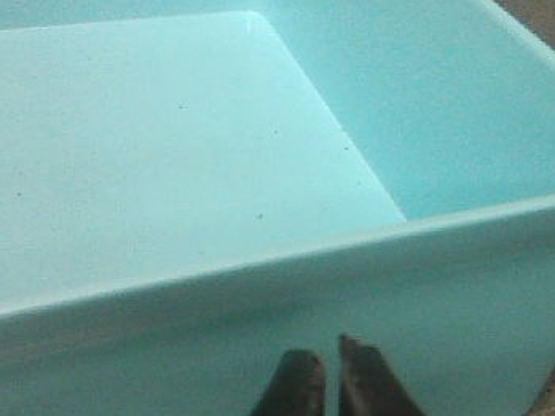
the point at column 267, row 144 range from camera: 14.0 inches.
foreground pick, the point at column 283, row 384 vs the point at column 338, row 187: The point at column 283, row 384.
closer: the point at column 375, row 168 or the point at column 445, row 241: The point at column 445, row 241.
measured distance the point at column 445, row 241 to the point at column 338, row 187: 6.6 inches.
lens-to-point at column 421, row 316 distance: 7.2 inches.
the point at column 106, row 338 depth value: 6.0 inches.
